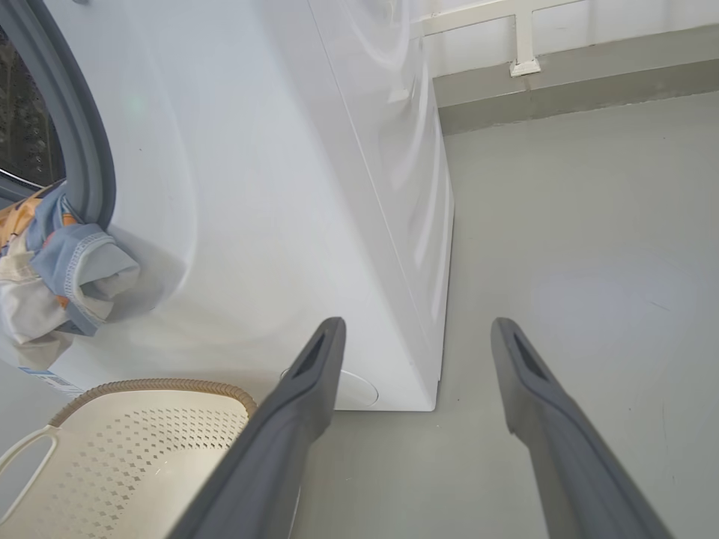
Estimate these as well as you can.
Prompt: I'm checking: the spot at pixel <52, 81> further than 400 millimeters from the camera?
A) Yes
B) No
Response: B

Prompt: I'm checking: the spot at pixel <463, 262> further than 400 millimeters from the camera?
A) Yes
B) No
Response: A

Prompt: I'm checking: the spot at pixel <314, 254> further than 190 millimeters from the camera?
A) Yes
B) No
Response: A

